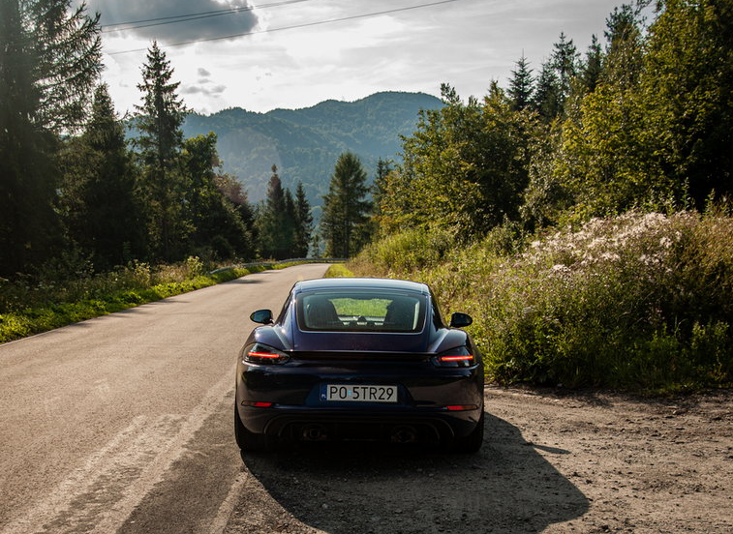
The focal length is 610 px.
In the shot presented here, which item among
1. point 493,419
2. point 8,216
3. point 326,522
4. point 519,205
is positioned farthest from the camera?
point 8,216

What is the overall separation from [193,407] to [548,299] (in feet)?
15.6

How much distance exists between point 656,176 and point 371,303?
26.5ft

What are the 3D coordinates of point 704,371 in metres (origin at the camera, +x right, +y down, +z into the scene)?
(3.86, 1.20, 7.00)

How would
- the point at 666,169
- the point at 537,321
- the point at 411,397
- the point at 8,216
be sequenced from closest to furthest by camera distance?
the point at 411,397
the point at 537,321
the point at 666,169
the point at 8,216

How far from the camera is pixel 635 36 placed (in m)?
19.4

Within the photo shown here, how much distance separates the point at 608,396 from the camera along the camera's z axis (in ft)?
22.3

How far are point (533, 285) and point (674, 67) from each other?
9.80 metres

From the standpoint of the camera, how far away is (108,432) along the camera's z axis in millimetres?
5283

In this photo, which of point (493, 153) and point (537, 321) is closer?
point (537, 321)

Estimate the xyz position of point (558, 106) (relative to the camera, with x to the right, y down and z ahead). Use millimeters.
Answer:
(19254, -16105, 61202)

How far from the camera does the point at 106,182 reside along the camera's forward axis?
4434 cm

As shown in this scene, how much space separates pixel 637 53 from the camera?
59.7 feet

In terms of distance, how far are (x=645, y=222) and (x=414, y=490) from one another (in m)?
6.53

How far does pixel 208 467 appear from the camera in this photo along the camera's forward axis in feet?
14.5

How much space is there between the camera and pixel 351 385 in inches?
170

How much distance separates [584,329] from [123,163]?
44084 millimetres

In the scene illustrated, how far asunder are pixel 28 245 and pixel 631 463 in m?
26.8

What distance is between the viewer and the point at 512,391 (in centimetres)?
724

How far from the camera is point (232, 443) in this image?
5.07 meters

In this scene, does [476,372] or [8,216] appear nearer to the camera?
[476,372]

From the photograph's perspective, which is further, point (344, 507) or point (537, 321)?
point (537, 321)

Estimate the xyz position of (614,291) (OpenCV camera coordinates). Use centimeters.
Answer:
(325, 32, 802)
